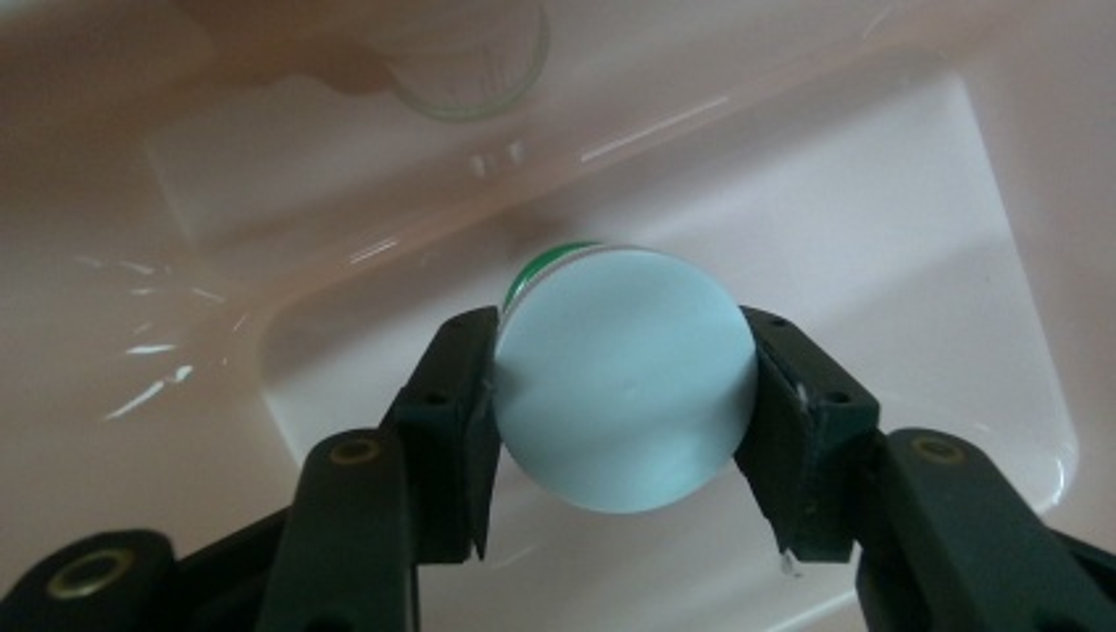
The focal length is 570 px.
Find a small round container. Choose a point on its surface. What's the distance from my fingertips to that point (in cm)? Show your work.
Where the fingertips would meet: at (607, 354), depth ≈ 11.4 cm
Small round container: at (625, 346), depth ≈ 8.2 cm
Forward = object depth - fingertip depth = 8.2 - 11.4 = -3.2 cm
Right of the fingertips ≈ 0.0 cm
Down from the fingertips ≈ -0.3 cm
Distance = √(forward² + right² + down²) = √((-3.2)² + 0.0² + (-0.3)²) = 3.2 cm
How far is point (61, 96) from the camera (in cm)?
13.4
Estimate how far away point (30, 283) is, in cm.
13.8
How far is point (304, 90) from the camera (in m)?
0.138
